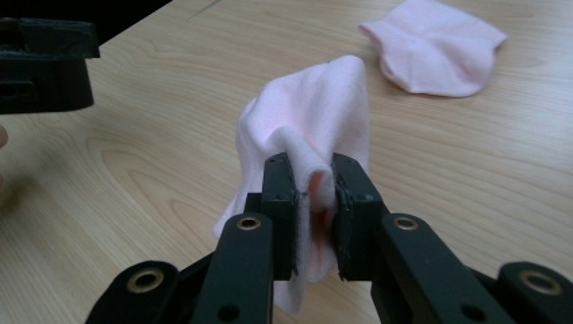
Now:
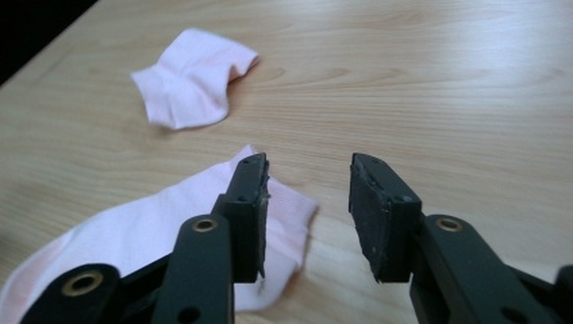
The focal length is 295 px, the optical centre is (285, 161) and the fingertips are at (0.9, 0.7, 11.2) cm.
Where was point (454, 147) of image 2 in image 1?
out of view
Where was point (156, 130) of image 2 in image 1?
[380, 87]
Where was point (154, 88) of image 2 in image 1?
[397, 43]
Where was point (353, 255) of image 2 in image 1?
out of view
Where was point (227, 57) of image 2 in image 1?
[473, 32]
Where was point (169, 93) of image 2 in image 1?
[413, 53]
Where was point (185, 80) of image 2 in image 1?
[428, 44]
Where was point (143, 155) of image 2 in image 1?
[371, 110]
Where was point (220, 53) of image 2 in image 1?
[465, 26]
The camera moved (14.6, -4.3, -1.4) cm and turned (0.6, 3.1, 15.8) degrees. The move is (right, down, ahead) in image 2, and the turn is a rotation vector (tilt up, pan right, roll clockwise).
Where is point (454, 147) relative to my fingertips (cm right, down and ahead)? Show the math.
Same point in image 1: out of view, so can't triangulate
Estimated depth ≈ 15.2 cm
Right of the camera = (x - centre x) * depth / focal length = (454 - 285) * 15.2 / 295 = 8.7 cm
Down from the camera = (y - centre y) * depth / focal length = (147 - 161) * 15.2 / 295 = -0.7 cm
Offset = (right, down, depth) - fingertips = (8.7, -0.7, 15.2) - (0.9, 0.7, 11.2) = (7.8, -1.4, 4.0) cm
Would the fingertips close on that exact spot? no
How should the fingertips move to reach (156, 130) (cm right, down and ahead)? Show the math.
Same point in image 1: (380, 87)
Lens distortion: small
Corrected for the turn = (380, 87) rotated by (-0.6, -3.1, -15.8) degrees = (340, 71)
Shift in x = 340 - 156 = 184 px
Pixels from centre = 340 - 285 = 55 px
Depth = (focal length * move right - pixels from centre * move ahead) / shift = (295 * 14.6 - 55 * (-1.4)) / 184 = (4307 - (-77)) / 184 = 4384 / 184 = 23.8 cm
Right of the camera ≈ -10.6 cm
Down from the camera ≈ -2.6 cm
Offset = (right, down, depth) - fingertips = (-10.6, -2.6, 23.8) - (0.9, 0.7, 11.2) = (-11.5, -3.3, 12.6) cm
Would the fingertips close on that exact spot? no
